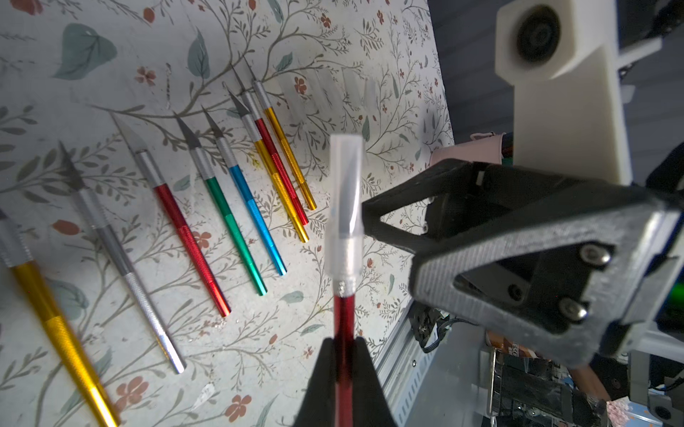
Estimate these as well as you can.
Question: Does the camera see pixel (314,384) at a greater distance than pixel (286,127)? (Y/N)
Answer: N

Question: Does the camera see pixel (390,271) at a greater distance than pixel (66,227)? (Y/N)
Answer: Y

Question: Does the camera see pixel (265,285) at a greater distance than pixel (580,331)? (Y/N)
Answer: Y

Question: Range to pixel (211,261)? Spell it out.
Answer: Seventeen centimetres

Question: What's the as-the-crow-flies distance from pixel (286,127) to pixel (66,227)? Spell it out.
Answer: Sixteen centimetres

